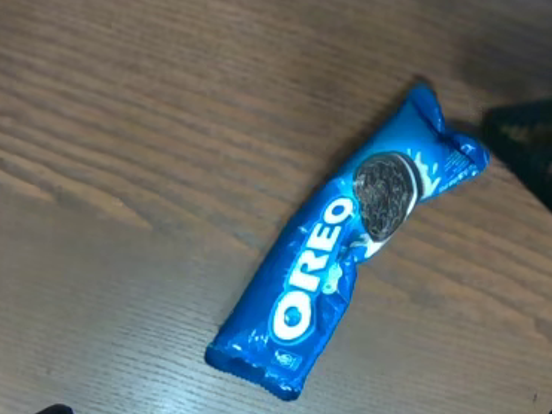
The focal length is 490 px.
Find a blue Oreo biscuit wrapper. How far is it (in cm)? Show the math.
Location: (418, 158)
Endpoints: (238, 376), (446, 123)
Span in the image = √((446 - 238)² + (376 - 123)²) = 328 px
Real span ≈ 18.7 cm
Distance = focal length × real span / span in the image = 490 × 18.7 / 328 = 27.9 cm
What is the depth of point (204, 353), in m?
0.297
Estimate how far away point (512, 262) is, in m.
0.297
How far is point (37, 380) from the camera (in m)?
0.297
